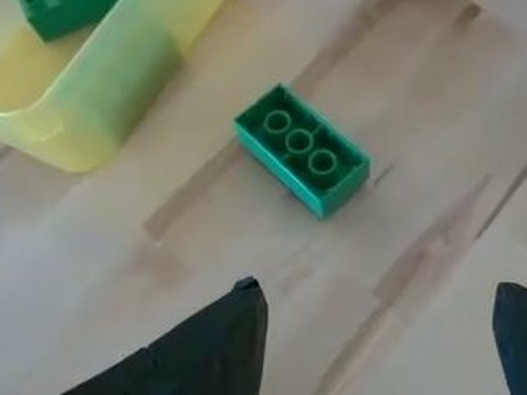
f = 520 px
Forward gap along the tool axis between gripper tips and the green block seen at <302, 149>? Still 6.0 in.
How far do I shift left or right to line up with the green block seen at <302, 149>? 1.0 in left, roughly.
